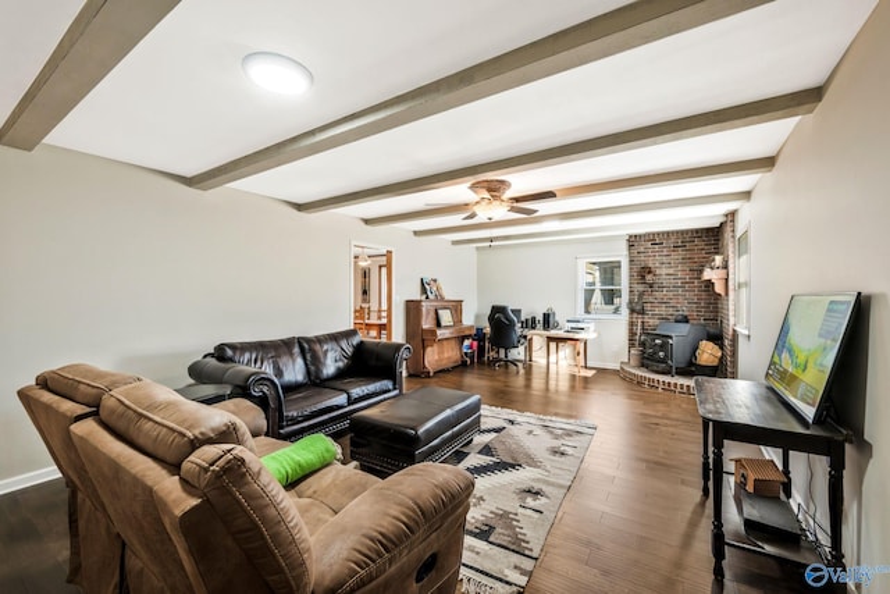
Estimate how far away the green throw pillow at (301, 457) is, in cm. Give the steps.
Edges: (270, 474), (337, 443)
Physical span ≈ 35.4 cm
Span in the image = √((337 - 270)² + (474 - 443)²) = 74 px
Focal length ≈ 370 px
Depth = focal length · physical span / span in the image = 370 · 35.4 / 74 = 177.0 cm
